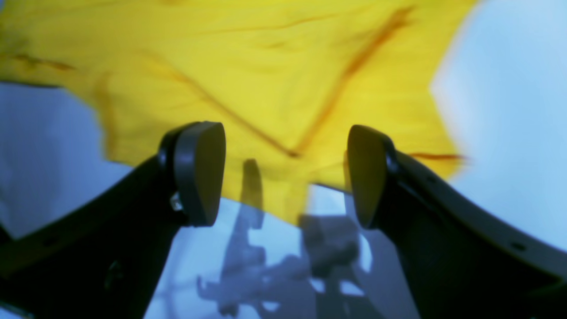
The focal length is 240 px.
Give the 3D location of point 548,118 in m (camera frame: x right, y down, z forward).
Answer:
(0.170, -0.027, 0.153)

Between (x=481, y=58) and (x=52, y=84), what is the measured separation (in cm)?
43.7

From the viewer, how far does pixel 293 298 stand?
0.192 m

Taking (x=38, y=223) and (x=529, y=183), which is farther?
(x=38, y=223)

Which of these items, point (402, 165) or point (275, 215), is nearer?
point (402, 165)

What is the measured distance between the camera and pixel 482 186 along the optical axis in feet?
0.529

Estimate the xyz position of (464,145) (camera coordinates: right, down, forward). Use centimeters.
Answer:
(12.4, -1.0, 16.6)

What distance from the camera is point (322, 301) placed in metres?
0.186

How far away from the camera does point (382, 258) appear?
175 millimetres

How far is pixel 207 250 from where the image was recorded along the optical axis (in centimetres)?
21.8

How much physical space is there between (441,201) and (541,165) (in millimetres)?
152

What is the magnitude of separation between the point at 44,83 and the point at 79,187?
142mm

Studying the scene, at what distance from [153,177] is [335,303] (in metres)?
0.170

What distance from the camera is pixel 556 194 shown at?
14.9cm

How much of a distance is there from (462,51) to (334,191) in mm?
135

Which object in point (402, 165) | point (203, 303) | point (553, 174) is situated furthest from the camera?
point (203, 303)

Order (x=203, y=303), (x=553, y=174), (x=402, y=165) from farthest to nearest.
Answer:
1. (x=203, y=303)
2. (x=553, y=174)
3. (x=402, y=165)

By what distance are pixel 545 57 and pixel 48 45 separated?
48.7 centimetres

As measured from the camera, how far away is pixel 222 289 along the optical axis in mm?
211

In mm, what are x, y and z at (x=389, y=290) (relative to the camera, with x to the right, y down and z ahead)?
(75, 93, 173)

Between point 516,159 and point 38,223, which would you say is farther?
point 38,223

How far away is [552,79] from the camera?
0.507 ft

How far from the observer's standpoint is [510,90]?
0.161m
